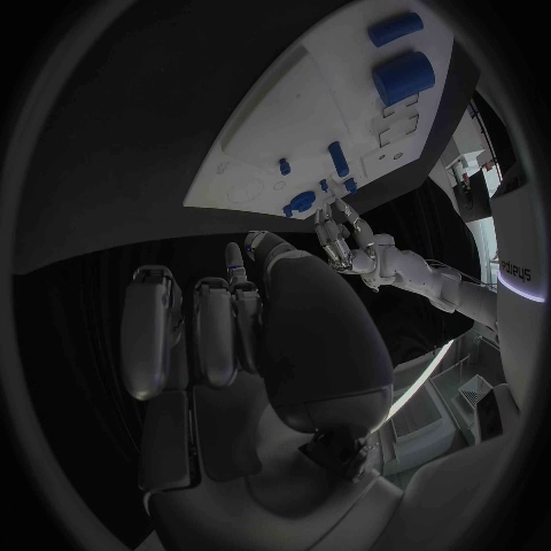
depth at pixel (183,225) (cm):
25.7
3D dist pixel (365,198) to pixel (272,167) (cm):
48.6
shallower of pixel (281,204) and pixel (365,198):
pixel (281,204)
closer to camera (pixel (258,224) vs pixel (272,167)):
pixel (272,167)
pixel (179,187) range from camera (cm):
17.1
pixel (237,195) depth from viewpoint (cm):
23.6
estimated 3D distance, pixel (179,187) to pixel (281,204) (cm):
21.9
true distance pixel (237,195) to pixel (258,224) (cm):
17.5
